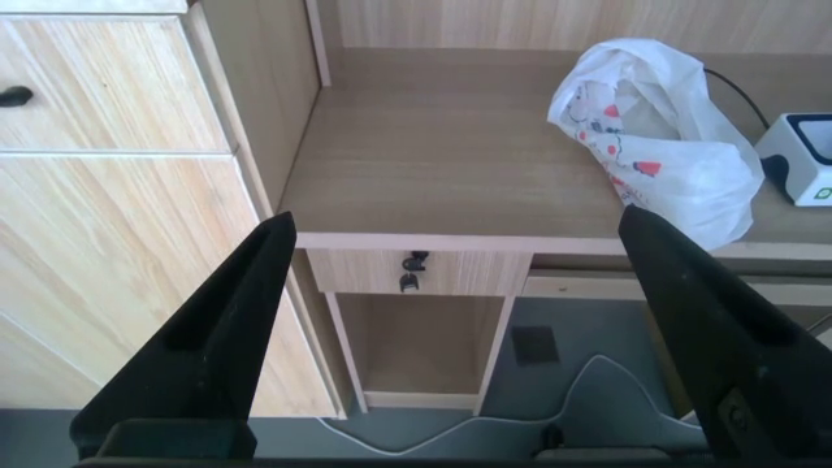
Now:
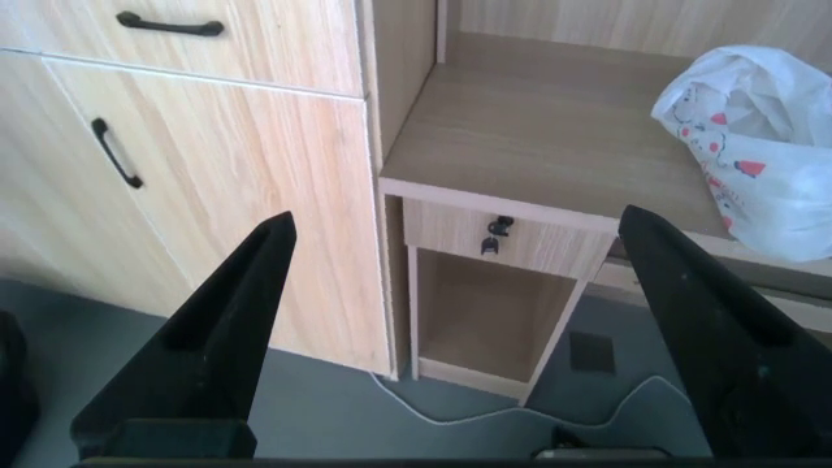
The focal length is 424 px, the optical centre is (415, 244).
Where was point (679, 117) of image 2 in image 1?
[574, 117]
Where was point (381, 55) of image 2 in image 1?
[243, 100]
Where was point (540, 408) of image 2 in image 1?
[494, 414]
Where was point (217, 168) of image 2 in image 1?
[77, 248]
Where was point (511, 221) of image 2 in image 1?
[426, 254]
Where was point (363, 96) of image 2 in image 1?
[231, 151]
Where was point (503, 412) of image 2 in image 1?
[460, 426]
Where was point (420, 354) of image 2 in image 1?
[364, 388]
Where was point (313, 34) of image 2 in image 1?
[151, 90]
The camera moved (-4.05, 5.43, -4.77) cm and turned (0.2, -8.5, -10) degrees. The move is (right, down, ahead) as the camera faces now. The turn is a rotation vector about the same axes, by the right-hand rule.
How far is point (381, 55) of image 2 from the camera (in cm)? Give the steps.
Match in image 1: (243, 100)
Lens distortion: small
Without the rotation = (243, 100) rotated by (-0.2, 8.5, 10) degrees = (338, 87)
Shift in x = 338 - 381 = -43 px
Pixels from centre = 338 - 415 = -77 px
Depth = (focal length * move right - pixels from centre * move ahead) / shift = (424 * (-4.05) - (-77) * (-4.77)) / (-43) = (-1717.2 - 367.29) / (-43) = -2084.49 / (-43) = 48.5 cm
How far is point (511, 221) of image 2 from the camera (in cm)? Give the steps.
Match in image 1: (426, 254)
Lens distortion: small
Without the rotation = (426, 254) rotated by (-0.2, 8.5, 10) degrees = (487, 263)
Shift in y = 263 - 221 = 42 px
Pixels from centre = 263 - 244 = 19 px
Depth = (focal length * move down - pixels from centre * move ahead) / shift = (424 * 5.43 - 19 * (-4.77)) / 42 = (2302.32 - (-90.63)) / 42 = 2392.95 / 42 = 57.0 cm
